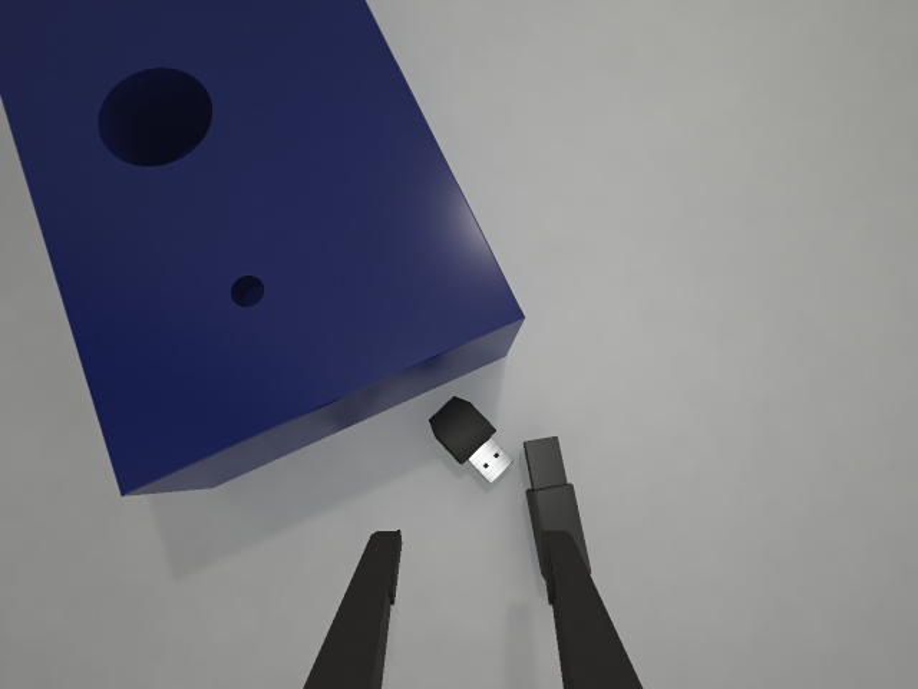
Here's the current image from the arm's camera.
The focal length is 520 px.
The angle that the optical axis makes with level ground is 77 deg.
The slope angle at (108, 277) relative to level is 0 deg.
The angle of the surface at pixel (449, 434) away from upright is 89 deg.
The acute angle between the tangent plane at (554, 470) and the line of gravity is 90 deg.
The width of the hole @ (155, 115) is 36 millimeters.
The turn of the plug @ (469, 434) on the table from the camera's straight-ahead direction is 47 deg.
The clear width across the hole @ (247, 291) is 10 millimeters.
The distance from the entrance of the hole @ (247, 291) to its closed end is 10 millimeters.
